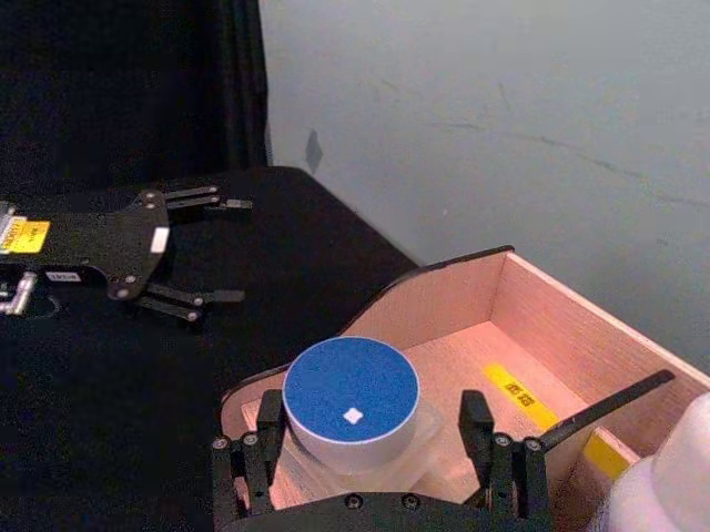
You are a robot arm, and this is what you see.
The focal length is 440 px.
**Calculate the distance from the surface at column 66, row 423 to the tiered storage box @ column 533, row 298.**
33.7cm.

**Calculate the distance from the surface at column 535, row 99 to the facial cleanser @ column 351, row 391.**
29.3cm.

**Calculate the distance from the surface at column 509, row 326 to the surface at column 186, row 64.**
77.7cm.

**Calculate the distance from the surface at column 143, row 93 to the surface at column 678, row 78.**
80.0cm.

